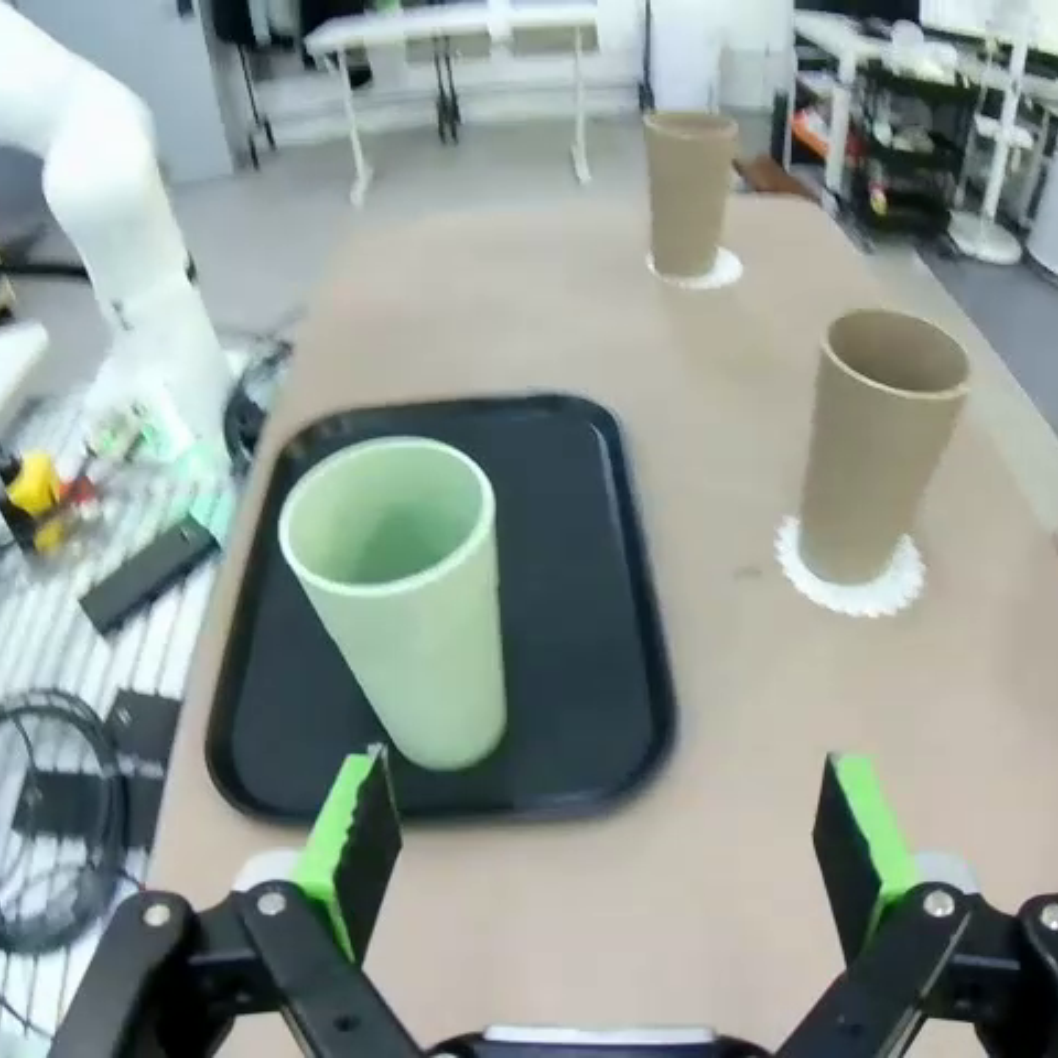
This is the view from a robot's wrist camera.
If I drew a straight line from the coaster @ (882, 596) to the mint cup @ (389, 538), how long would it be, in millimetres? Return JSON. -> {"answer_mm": 308}
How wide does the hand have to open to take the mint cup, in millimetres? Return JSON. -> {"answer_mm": 75}
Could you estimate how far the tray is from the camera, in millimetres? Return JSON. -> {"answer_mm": 413}
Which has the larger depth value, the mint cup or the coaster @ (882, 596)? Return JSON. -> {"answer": "coaster"}
